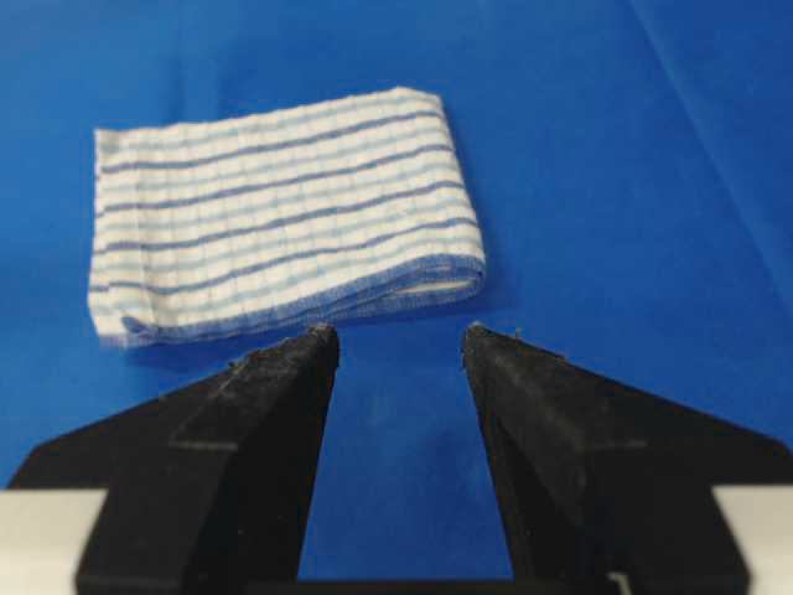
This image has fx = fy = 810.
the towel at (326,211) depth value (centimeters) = 39.7
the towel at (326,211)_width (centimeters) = 18.2
